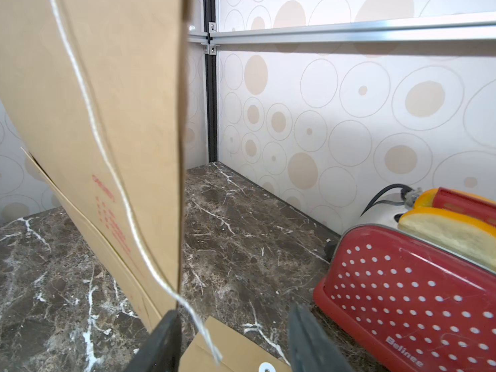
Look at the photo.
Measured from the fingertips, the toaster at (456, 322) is 307 mm away.
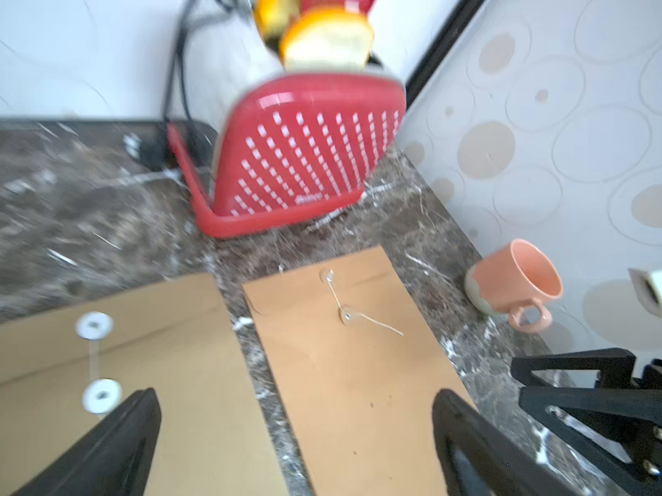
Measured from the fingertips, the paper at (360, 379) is 261 mm away.
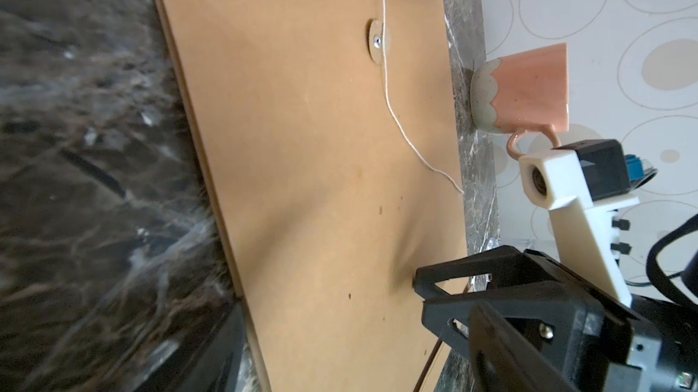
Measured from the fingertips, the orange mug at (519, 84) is 302 mm away.
